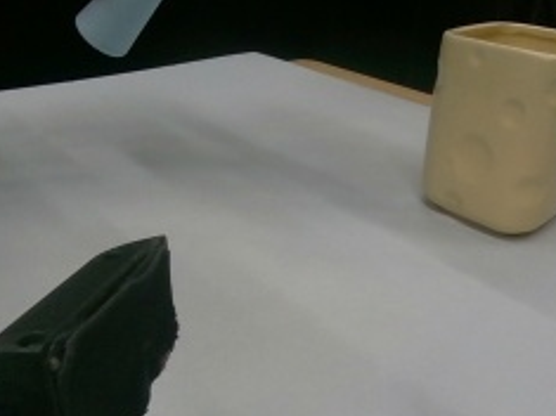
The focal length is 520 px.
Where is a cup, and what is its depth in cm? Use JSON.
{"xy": [514, 126], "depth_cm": 28.1}
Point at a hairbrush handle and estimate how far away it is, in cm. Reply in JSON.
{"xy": [126, 1], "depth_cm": 27.2}
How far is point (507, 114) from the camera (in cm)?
28.0
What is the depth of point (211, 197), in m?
0.35
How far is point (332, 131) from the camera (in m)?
0.47
